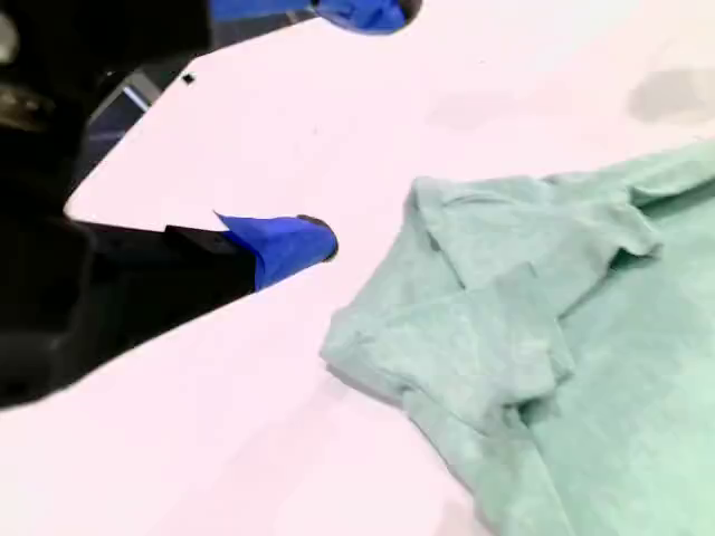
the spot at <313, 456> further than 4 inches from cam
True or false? True
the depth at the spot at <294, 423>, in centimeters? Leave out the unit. 25.9
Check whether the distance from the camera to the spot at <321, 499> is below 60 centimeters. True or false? True
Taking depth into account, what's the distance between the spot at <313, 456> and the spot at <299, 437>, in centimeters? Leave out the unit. 1.5
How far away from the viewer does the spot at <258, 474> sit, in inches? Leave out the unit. 10.3
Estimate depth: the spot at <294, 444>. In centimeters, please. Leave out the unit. 25.3
